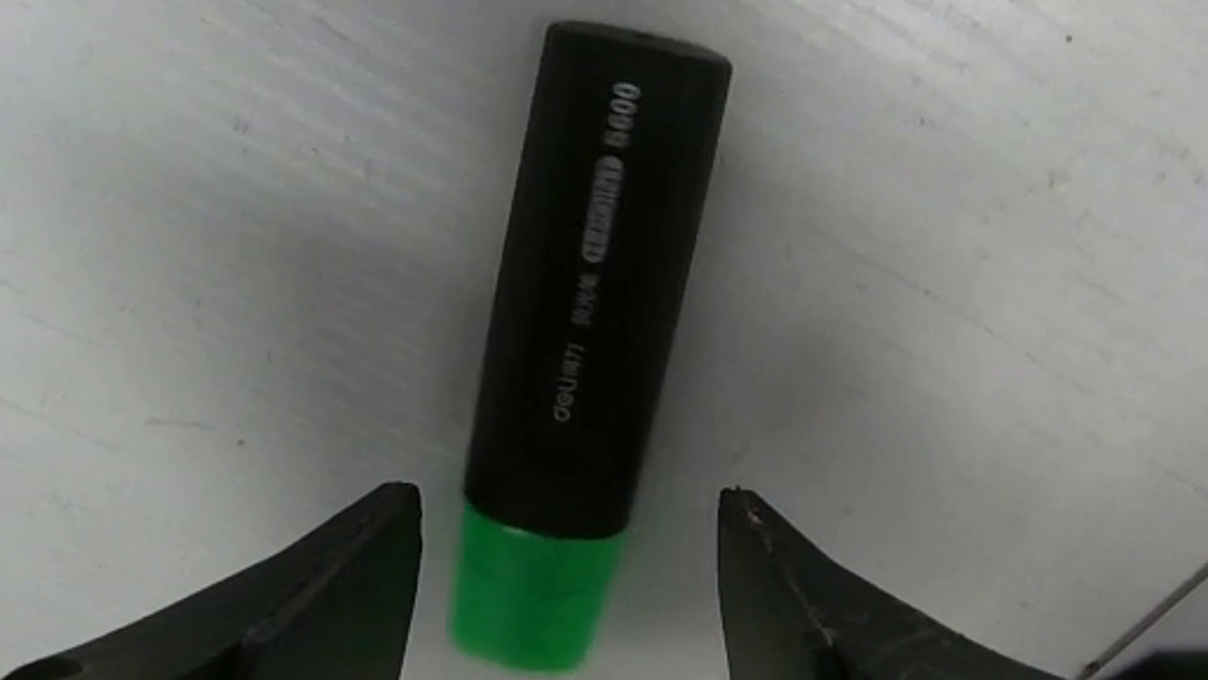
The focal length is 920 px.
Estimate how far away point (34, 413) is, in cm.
15.4
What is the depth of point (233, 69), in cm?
12.4
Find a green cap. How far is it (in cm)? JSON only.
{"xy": [533, 594], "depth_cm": 15.0}
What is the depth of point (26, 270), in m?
0.140
